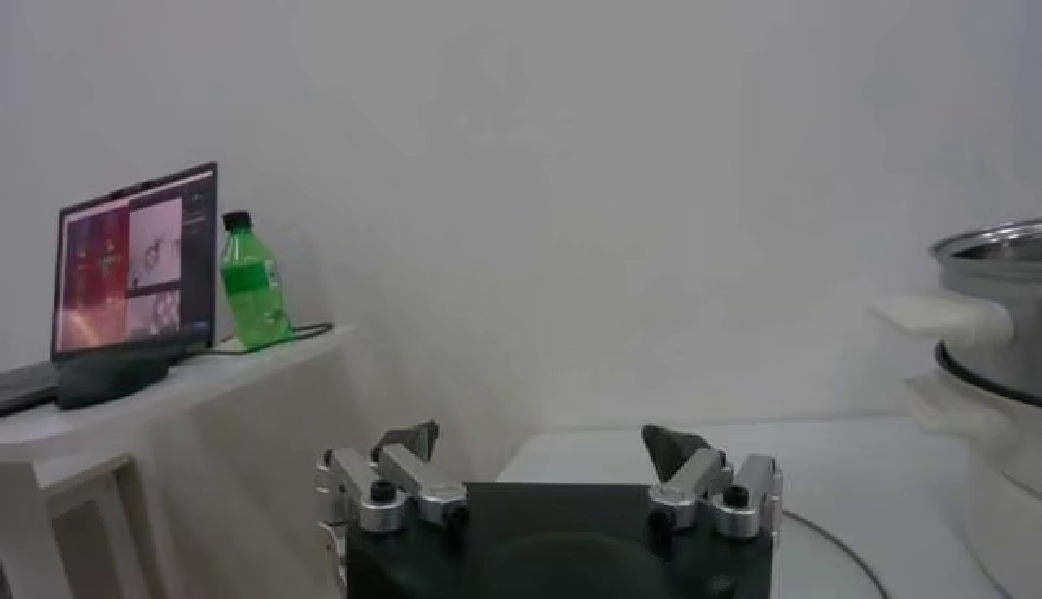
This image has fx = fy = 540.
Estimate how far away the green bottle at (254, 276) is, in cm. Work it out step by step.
Physical span: about 6.5 cm
Endpoints: (223, 287), (276, 270)
Span in the image = sqrt((276 - 223)^2 + (287 - 270)^2) = 56 px
Depth = focal length * physical span / span in the image = 540 * 6.5 / 56 = 62.7 cm
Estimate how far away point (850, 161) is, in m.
0.58
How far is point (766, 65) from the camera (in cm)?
59.0
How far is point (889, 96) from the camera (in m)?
0.55
